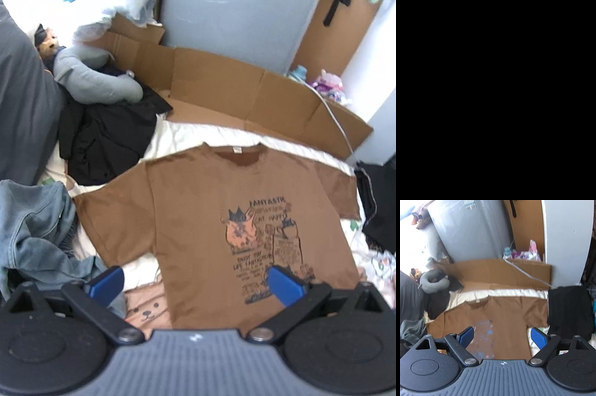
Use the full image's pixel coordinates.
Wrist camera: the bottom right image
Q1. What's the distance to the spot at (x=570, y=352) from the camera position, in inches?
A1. 2.2 inches from the camera.

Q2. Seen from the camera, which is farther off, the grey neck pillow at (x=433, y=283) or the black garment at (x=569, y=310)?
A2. The grey neck pillow, it's more distant.

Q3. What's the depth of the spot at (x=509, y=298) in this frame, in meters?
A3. Roughly 0.732 meters from the viewpoint.

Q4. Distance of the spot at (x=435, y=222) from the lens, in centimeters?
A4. Estimated at 60.2 centimeters.

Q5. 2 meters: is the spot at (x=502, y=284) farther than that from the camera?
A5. No

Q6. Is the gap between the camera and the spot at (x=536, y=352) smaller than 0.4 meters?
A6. No

